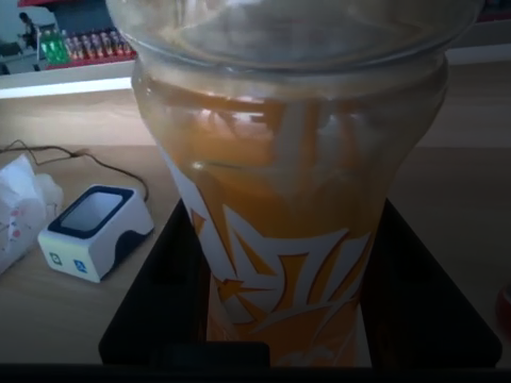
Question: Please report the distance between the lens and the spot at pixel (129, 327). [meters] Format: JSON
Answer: {"result_m": 0.070}

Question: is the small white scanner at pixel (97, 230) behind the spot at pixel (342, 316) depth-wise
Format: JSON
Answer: {"result": true}

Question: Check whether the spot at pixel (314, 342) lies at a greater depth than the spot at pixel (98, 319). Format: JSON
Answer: {"result": false}

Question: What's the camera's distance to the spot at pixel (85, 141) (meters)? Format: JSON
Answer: {"result_m": 0.819}

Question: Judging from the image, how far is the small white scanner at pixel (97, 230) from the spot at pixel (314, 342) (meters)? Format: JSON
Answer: {"result_m": 0.373}

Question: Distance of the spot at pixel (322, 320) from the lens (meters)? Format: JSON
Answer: {"result_m": 0.089}

